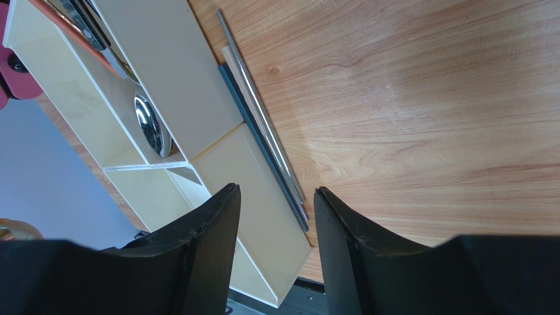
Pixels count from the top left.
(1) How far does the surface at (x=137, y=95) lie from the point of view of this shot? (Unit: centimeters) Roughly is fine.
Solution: around 23 cm
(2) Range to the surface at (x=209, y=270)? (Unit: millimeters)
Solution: around 89 mm
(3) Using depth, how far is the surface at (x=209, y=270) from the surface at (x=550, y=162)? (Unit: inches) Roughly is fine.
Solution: around 7 in
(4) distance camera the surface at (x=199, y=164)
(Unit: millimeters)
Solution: around 219 mm
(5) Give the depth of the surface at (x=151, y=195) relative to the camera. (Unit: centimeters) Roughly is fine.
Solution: around 41 cm
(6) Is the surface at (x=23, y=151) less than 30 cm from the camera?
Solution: no
